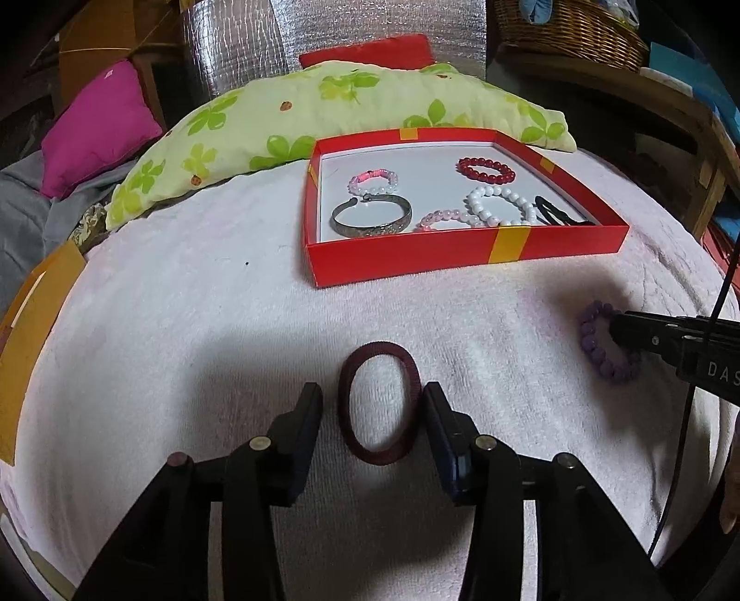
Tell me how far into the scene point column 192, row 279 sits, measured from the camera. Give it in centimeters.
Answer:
19.8
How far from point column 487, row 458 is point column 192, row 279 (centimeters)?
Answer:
23.1
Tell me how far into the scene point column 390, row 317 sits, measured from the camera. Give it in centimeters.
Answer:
15.6
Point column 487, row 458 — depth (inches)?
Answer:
2.7
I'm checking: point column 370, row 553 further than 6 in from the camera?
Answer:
no
